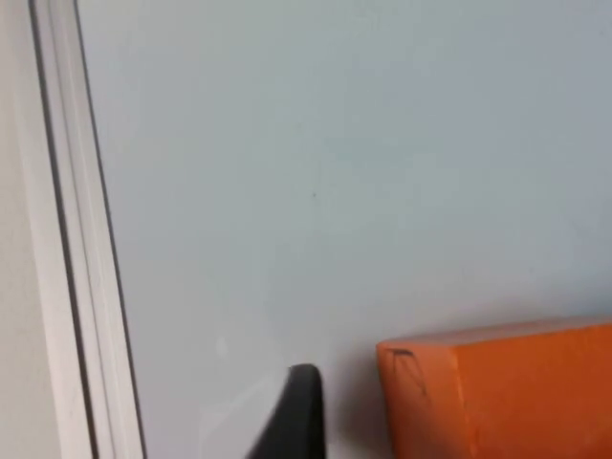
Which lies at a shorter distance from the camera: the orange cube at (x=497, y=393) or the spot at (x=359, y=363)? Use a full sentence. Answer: The orange cube at (x=497, y=393) and the spot at (x=359, y=363) differ in depth, and the closer of them is the orange cube at (x=497, y=393).
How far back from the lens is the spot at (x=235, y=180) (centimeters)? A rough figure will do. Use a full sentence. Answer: The estimated depth of the spot at (x=235, y=180) from the camera is 16 centimeters.
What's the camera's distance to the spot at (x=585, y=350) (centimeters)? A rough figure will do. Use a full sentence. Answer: The estimated depth of the spot at (x=585, y=350) from the camera is 10 centimeters.
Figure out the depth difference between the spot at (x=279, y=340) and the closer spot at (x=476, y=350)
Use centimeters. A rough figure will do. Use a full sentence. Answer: Measured from the camera, the spot at (x=279, y=340) sits behind the spot at (x=476, y=350) by 5 centimeters.
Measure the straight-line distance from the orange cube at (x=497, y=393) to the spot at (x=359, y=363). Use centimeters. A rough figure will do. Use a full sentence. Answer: The straight-line distance between the orange cube at (x=497, y=393) and the spot at (x=359, y=363) is 6 centimeters.
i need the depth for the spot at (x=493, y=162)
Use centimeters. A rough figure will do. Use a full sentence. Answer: Relative to the camera, the spot at (x=493, y=162) sits at a depth of 17 centimeters.
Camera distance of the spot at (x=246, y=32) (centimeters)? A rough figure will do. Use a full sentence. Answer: The spot at (x=246, y=32) has a depth from the camera of 17 centimeters.
